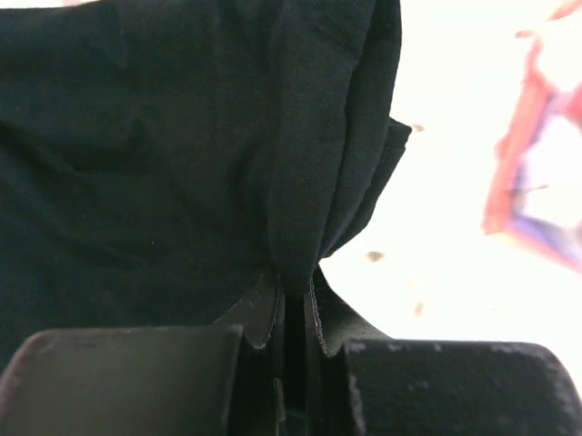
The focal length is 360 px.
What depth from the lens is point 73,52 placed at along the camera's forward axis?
0.169m

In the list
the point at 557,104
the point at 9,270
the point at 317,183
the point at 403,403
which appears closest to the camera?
the point at 403,403

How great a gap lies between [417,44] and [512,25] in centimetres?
9.3

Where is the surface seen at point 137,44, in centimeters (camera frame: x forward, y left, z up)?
(16.2, 7.3, 8.2)

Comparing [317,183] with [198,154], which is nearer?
[317,183]

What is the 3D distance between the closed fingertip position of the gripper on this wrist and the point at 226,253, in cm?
4.0

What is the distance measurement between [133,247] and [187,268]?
0.032 m

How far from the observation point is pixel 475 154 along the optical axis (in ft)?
0.977

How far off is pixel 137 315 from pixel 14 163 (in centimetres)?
10.1

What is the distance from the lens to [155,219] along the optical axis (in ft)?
0.587

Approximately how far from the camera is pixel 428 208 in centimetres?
29.0

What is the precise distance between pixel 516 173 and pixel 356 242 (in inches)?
5.36

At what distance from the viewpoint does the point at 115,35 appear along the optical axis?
16.3 centimetres

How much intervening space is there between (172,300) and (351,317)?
12.4 cm

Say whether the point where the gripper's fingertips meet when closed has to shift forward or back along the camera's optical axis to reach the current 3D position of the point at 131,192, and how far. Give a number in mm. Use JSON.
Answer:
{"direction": "forward", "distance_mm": 30}

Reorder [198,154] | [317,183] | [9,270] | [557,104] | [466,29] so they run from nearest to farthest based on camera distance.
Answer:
1. [317,183]
2. [198,154]
3. [9,270]
4. [557,104]
5. [466,29]

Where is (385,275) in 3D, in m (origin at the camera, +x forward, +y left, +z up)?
(0.284, -0.069, -0.041)

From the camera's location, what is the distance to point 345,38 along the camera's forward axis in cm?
11.9

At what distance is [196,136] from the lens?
16.5 cm

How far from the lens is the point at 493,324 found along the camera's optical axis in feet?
1.025

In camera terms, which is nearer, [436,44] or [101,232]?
[101,232]

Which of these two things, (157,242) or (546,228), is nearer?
(157,242)

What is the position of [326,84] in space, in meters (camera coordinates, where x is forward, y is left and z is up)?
(0.118, -0.009, 0.046)

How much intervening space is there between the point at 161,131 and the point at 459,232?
0.244 meters

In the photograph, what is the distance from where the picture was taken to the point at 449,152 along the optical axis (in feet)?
0.957

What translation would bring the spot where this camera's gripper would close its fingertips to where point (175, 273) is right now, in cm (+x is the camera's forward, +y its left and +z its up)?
(3.0, 6.0, -0.7)

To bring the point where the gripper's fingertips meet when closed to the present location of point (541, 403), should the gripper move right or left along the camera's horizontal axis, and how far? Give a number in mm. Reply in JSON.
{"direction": "right", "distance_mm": 22}
